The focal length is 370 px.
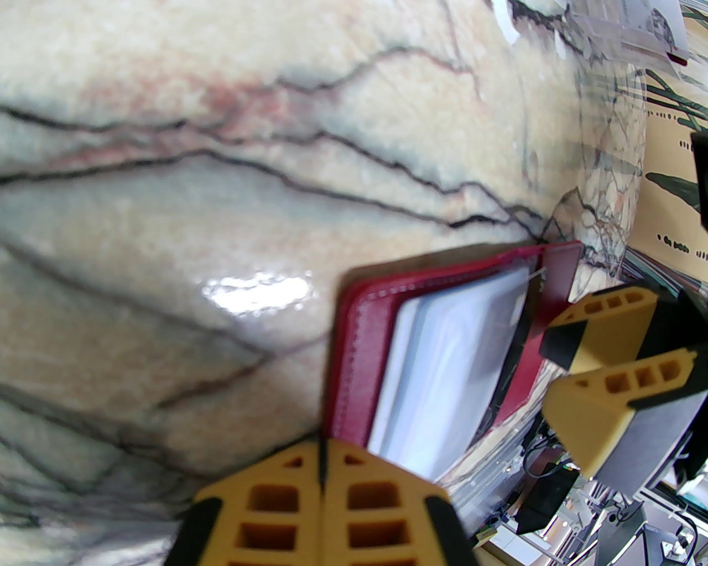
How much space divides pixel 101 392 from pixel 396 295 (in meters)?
0.062

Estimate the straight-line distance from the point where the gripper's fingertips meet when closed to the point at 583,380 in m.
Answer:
0.098

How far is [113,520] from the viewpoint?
6.0 centimetres

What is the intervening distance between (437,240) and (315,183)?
0.133ft

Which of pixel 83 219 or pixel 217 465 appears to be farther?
pixel 217 465

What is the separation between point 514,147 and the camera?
0.099 m

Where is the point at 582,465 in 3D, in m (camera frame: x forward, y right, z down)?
(0.091, 0.095, 0.070)

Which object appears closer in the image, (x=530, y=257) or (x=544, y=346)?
(x=530, y=257)

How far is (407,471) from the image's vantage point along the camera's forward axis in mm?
69

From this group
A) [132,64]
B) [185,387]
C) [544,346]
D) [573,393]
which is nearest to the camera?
[132,64]

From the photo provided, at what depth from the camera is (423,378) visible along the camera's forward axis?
9.2 cm

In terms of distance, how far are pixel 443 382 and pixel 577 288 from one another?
19.7 cm

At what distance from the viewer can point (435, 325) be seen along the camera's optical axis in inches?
3.38

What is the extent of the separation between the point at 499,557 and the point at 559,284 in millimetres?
3536

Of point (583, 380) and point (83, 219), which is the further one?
point (583, 380)

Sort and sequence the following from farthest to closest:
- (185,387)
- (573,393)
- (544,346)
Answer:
(544,346) > (573,393) > (185,387)

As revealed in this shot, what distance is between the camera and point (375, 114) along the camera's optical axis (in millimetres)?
65

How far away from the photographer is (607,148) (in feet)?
0.605

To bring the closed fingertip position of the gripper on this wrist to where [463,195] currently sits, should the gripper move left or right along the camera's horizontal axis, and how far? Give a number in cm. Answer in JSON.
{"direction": "right", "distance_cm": 4.2}

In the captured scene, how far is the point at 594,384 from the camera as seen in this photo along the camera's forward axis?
94 millimetres

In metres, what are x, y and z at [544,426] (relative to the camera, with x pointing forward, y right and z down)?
(0.331, 0.255, 0.176)

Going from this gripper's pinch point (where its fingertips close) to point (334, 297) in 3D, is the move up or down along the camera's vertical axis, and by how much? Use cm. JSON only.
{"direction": "up", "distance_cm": 4.1}

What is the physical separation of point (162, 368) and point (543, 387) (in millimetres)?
319

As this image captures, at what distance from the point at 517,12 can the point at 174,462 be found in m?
0.156

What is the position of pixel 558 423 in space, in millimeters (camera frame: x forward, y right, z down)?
(106, 89, 56)

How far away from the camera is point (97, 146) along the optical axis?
40 millimetres

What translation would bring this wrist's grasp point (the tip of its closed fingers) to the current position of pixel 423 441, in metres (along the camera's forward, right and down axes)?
(0.018, 0.039, 0.011)
